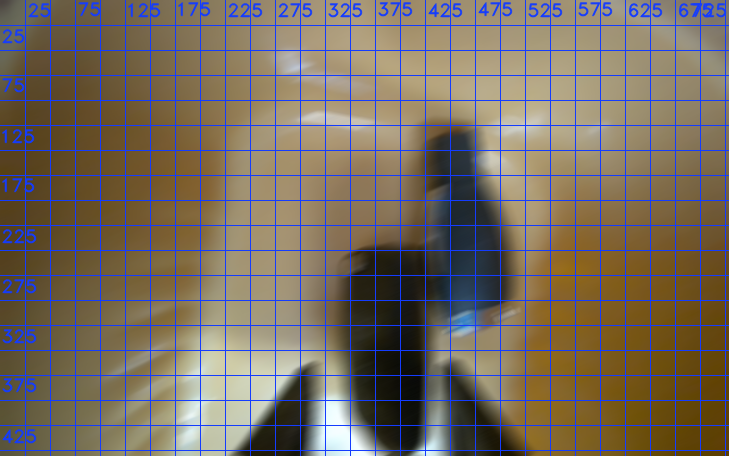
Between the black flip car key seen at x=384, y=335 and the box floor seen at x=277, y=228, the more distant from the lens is the box floor.
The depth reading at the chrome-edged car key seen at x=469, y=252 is 99 millimeters.
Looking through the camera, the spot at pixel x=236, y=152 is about 98 millimeters away.
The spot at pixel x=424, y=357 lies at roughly 85 millimeters from the camera.
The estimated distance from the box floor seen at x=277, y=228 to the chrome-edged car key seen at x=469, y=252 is 79 millimeters.
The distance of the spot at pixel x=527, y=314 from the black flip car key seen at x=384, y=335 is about 74 millimeters.
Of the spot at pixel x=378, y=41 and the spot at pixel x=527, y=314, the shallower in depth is the spot at pixel x=378, y=41.
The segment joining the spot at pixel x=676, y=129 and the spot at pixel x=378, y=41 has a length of 85 millimeters.
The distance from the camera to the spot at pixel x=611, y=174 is 87 millimeters.
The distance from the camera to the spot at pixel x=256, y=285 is 107 millimeters.
